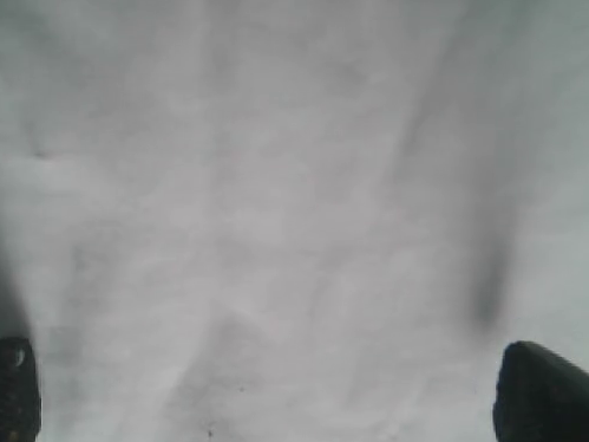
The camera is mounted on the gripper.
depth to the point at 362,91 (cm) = 11.3
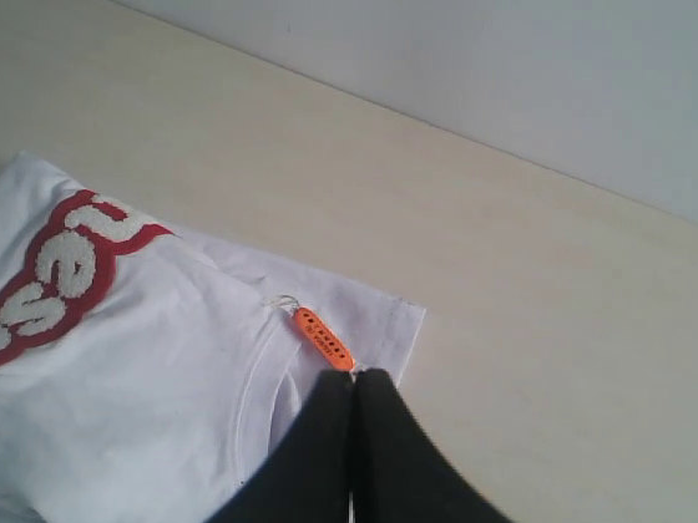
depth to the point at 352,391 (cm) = 10.6
